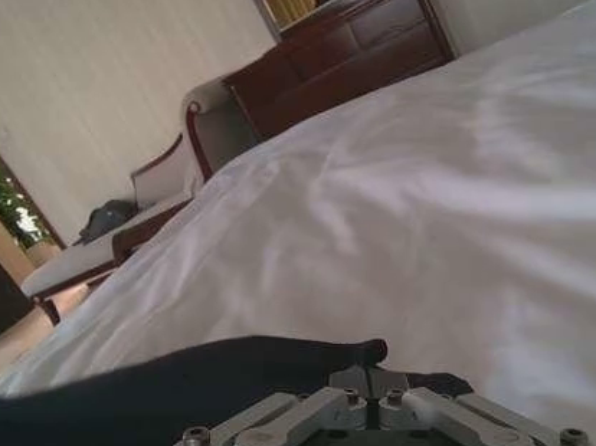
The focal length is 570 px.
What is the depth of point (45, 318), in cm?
425.7
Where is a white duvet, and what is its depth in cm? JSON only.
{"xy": [560, 217], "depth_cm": 40.4}
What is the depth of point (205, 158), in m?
3.01
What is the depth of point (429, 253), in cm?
46.0
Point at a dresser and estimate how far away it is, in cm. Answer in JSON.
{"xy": [375, 39], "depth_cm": 280.0}
